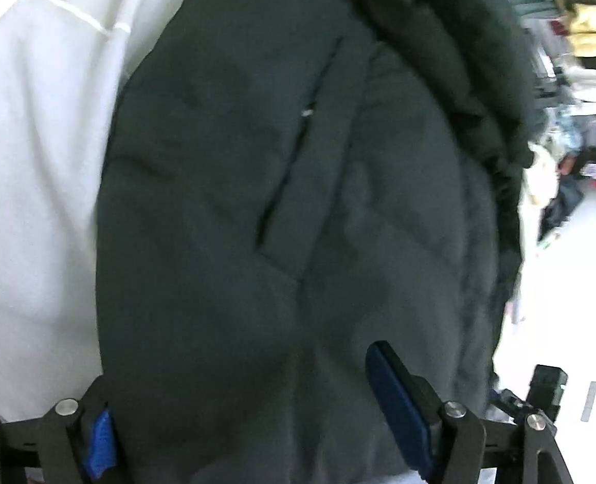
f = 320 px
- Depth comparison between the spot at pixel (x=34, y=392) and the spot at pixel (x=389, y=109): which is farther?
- The spot at pixel (x=389, y=109)
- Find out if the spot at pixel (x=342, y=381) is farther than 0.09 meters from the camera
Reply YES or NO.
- YES
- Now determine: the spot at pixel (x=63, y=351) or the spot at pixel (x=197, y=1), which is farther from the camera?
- The spot at pixel (x=197, y=1)
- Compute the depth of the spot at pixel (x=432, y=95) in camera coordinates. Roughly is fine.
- 0.28 meters
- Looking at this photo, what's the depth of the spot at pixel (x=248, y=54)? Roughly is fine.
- 0.14 meters
